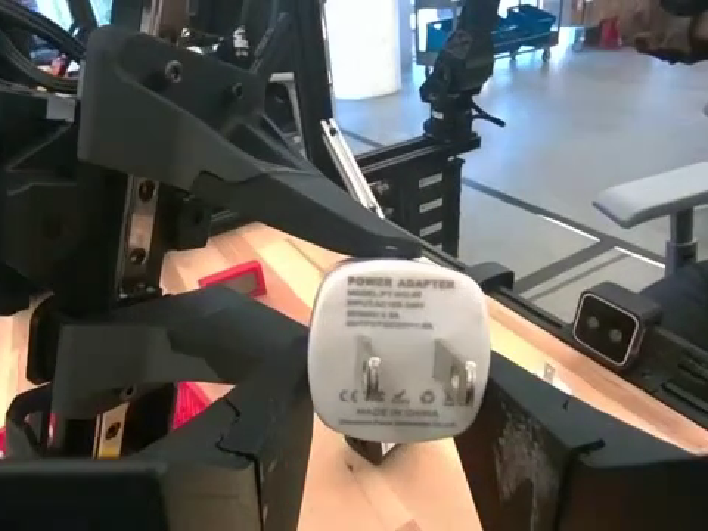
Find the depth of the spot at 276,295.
About 48.7 centimeters.
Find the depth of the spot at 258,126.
About 14.4 centimeters.
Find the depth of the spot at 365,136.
About 332.5 centimeters.
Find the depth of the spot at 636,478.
About 4.7 centimeters.
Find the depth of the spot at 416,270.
About 8.1 centimeters.
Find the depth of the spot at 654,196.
About 73.0 centimeters.
